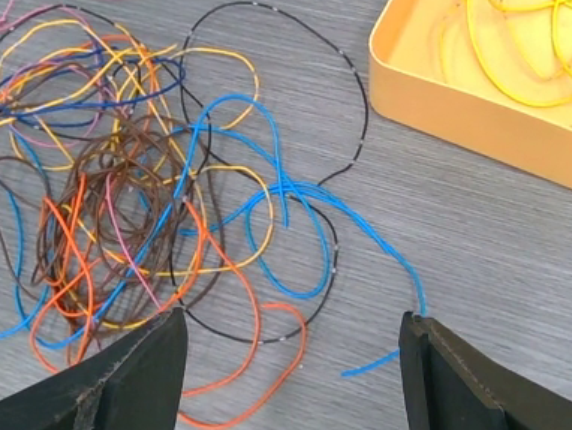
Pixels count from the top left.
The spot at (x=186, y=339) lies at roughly 15.1 cm from the camera.
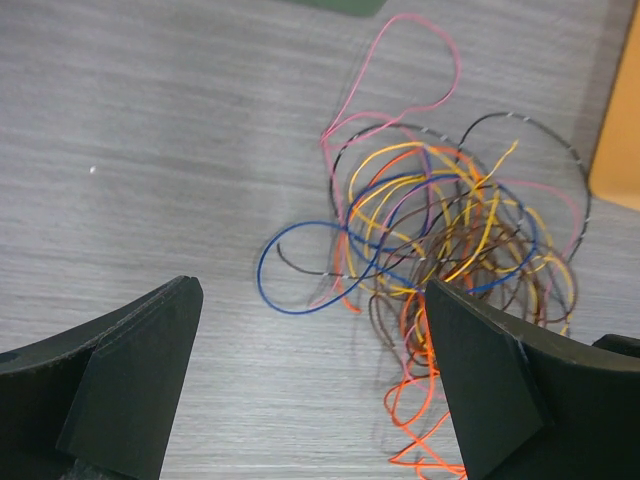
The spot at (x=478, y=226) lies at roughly 29.0 cm from the camera.
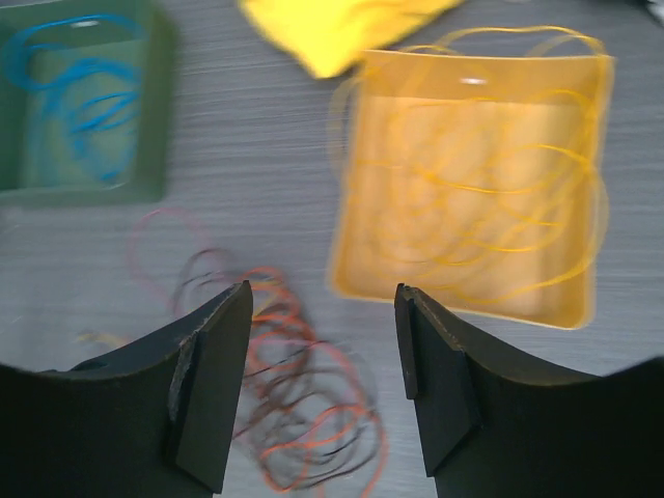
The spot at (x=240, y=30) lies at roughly 42.8 cm from the camera.
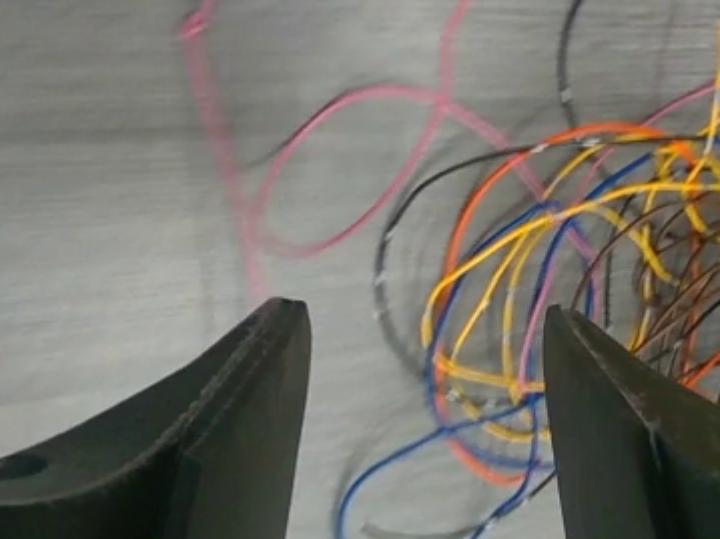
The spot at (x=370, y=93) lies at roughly 19.7 cm from the camera.
